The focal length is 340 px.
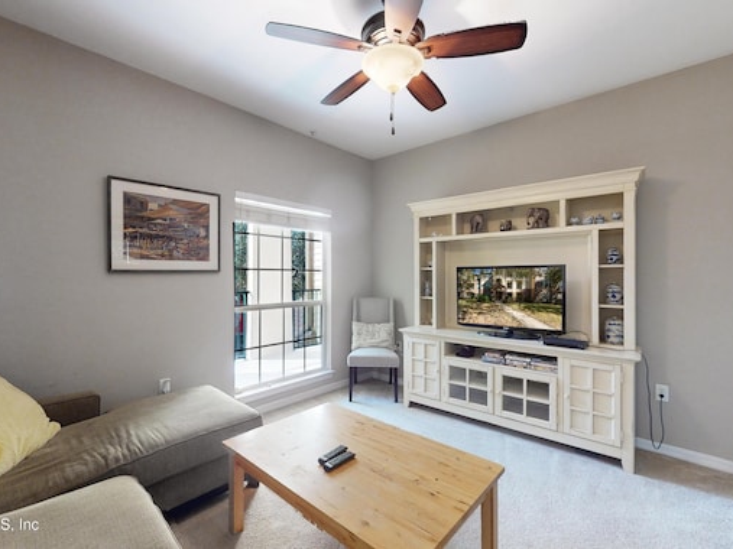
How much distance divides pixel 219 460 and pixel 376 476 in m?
1.02

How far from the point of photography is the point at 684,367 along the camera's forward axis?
2416 mm

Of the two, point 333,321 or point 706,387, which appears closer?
point 706,387

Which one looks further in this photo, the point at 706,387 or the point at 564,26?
the point at 706,387

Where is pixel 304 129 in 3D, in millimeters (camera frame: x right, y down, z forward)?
(-615, -1426, 3332)

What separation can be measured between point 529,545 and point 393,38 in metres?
2.47

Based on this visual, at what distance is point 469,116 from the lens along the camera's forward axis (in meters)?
3.08

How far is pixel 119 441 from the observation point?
1650mm

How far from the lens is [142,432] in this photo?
1733 mm

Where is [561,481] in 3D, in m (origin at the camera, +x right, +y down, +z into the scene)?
(1.21, 1.29, 2.13)

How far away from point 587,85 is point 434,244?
1706 millimetres

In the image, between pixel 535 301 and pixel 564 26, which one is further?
pixel 535 301

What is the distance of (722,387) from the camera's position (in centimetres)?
230

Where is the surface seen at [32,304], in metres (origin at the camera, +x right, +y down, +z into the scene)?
(-1.98, 0.18, 1.99)

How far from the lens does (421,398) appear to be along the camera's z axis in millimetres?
3257

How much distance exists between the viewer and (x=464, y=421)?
300cm

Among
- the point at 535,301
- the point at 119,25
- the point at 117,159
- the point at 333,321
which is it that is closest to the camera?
the point at 119,25

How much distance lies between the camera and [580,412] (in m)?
2.43

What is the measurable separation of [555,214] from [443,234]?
1030 mm

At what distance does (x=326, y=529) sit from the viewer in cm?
119

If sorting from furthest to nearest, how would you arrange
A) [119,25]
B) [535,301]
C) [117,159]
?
[535,301], [117,159], [119,25]

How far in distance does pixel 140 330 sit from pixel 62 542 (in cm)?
157

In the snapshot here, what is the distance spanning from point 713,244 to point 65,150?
4.24 meters
